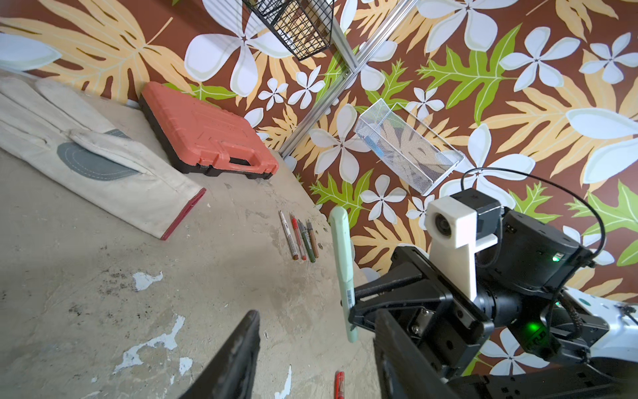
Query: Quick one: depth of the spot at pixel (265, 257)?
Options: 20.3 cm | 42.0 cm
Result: 42.0 cm
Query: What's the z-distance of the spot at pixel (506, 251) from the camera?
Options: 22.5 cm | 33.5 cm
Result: 22.5 cm
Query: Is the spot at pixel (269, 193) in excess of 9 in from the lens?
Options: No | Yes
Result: Yes
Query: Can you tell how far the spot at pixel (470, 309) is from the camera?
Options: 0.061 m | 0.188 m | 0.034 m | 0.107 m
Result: 0.188 m
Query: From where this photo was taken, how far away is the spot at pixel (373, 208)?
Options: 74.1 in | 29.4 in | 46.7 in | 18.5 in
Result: 29.4 in
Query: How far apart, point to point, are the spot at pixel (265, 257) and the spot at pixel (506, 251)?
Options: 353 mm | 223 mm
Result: 353 mm
